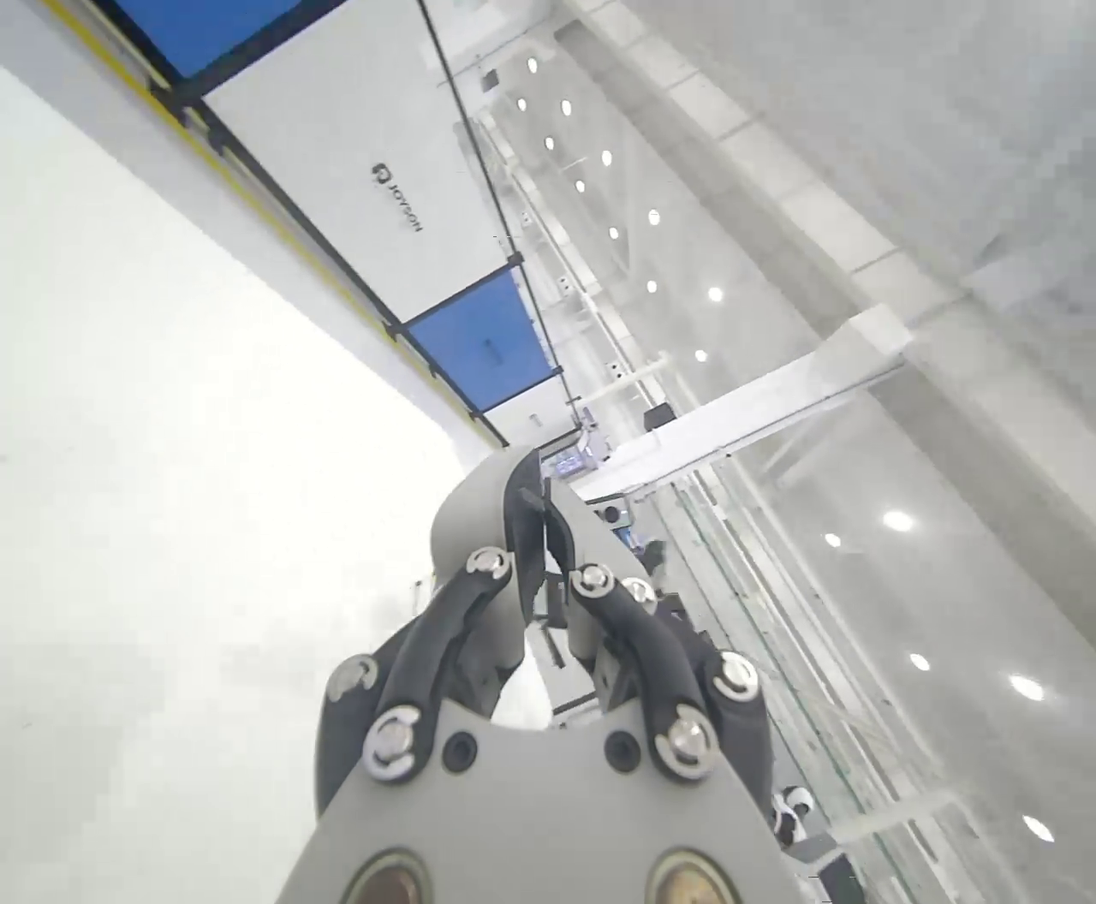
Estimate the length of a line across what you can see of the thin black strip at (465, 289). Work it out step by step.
Actual span ≈ 73.9 cm
Edge pixels: (403, 327), (521, 256)
Span in the image = √((521 - 403)² + (327 - 256)²) = 138 px
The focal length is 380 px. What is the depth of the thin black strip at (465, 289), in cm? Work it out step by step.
Depth = focal length · actual span / span in the image = 380 · 73.9 / 138 = 203.5 cm
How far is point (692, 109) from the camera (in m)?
3.39
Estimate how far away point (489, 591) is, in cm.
8.5
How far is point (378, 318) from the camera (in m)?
2.02
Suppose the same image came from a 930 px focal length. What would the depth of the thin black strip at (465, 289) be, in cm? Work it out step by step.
Depth = focal length · actual span / span in the image = 930 · 73.9 / 138 = 498.0 cm
